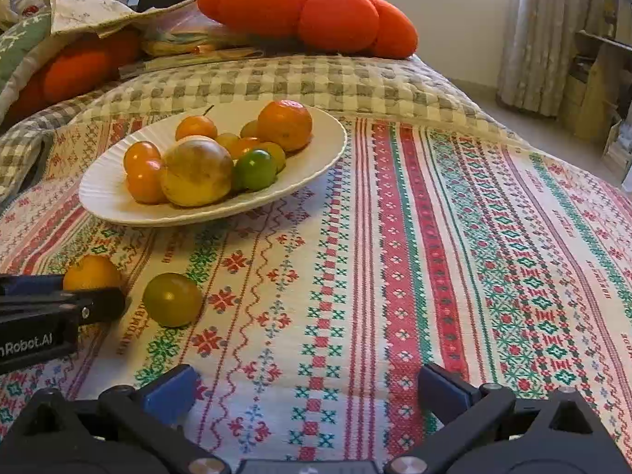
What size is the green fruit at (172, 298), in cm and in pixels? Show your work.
Physical span: about 2.8 cm
Edge pixels: (172, 273), (172, 327)
Apparent span = 327 - 273 = 54 px
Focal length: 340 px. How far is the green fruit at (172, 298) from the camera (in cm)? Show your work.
Depth = focal length * physical span / apparent span = 340 * 2.8 / 54 = 17.6 cm
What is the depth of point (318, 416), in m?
0.141
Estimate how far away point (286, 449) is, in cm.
13.1
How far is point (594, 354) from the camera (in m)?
0.151
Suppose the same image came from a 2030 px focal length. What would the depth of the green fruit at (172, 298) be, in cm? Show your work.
Depth = focal length * physical span / apparent span = 2030 * 2.8 / 54 = 105.3 cm
